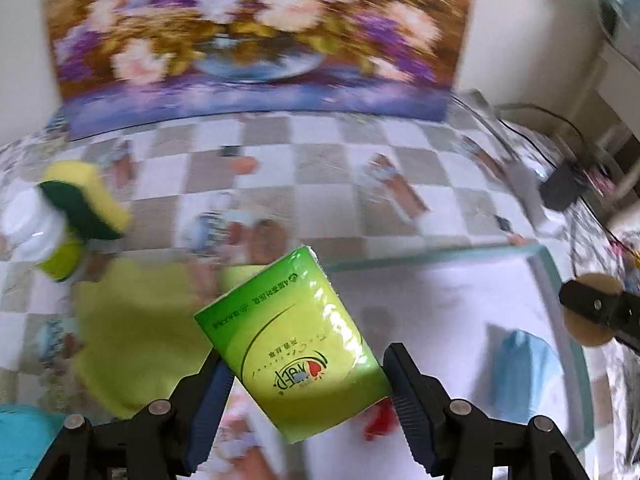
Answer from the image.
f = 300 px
If the arm was aimed at the sponge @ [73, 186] but stopped at the flower painting, on which side of its target did it miss, left or right?
right
In a coordinate system for this image where y increases upward, would the green tissue pack get a higher y value than the sponge?
no
If the green tissue pack stays put and the sponge is nudged so they separate, which way is the sponge nudged, left or right, as the camera sees it?
left
If the wrist camera rolled 180 degrees about its lens axis, on which side of the flower painting would the green tissue pack appear, left or right?
left
In a camera coordinate system whose z axis points into the scene, would the flower painting sit at a higher z than the green tissue pack?
yes
